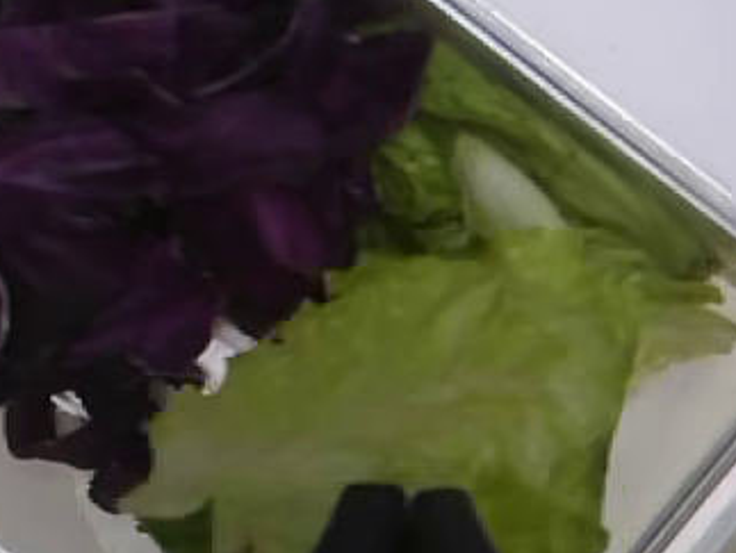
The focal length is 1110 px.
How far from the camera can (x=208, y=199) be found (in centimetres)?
21.5

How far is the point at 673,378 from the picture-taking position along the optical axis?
249 mm

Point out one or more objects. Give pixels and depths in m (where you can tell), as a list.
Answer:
- light green lettuce leaf (447, 374)
- purple cabbage (64, 146): 0.215 m

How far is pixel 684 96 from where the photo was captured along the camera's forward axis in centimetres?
24.2

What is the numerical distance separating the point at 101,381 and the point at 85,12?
7.6 cm

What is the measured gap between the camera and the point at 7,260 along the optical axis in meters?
0.230

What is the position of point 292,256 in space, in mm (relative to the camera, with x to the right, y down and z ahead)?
(-15, -4, 220)

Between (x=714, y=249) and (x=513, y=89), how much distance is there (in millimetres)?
51

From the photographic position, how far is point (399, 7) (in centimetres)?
21.2

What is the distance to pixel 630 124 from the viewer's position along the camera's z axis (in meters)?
0.228

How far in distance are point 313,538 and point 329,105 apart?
107mm

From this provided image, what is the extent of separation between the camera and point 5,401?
236mm

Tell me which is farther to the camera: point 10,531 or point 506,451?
point 10,531

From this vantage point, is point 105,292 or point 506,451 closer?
point 506,451

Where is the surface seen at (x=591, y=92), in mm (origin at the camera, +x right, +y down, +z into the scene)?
(47, -39, 231)

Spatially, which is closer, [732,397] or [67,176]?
[67,176]

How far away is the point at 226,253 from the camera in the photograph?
22.3cm
